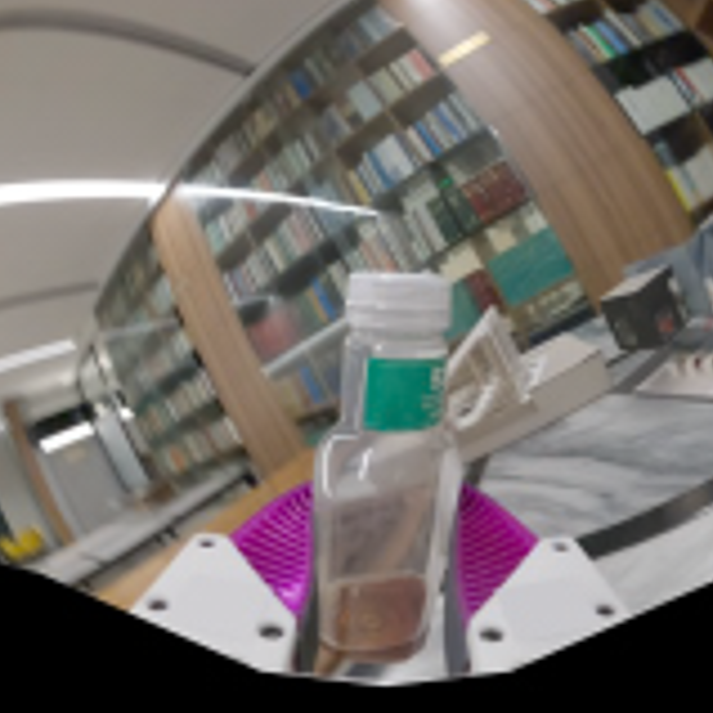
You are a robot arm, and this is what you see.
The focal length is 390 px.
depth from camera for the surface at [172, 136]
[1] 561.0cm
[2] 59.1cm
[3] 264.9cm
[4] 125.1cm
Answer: 3
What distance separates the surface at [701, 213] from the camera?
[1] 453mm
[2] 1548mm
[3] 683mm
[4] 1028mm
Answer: 2
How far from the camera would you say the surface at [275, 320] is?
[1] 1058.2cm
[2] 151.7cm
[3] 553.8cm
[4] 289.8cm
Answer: 4
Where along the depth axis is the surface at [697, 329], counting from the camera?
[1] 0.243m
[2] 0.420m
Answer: 2
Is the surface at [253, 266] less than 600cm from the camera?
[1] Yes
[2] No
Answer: 1
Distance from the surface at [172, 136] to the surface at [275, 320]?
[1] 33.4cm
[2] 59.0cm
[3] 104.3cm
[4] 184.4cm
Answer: 4
